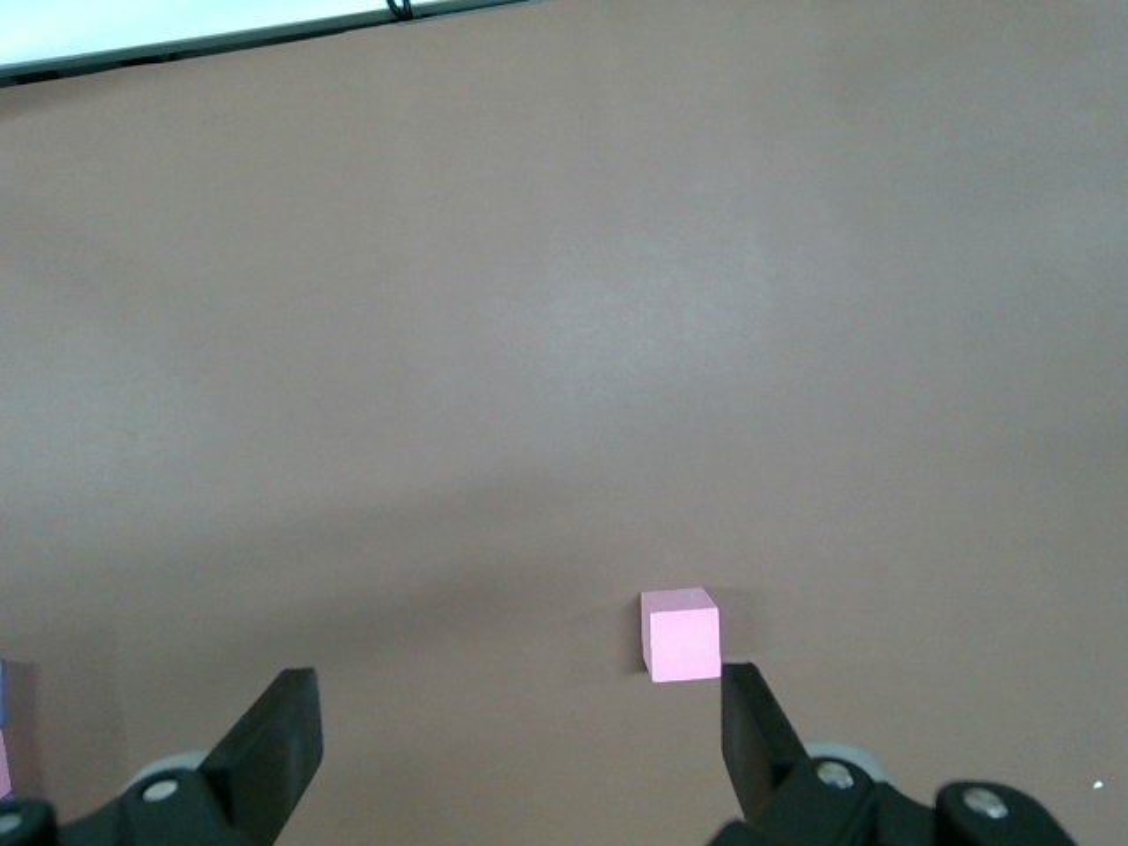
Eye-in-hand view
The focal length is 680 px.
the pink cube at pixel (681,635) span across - 66mm
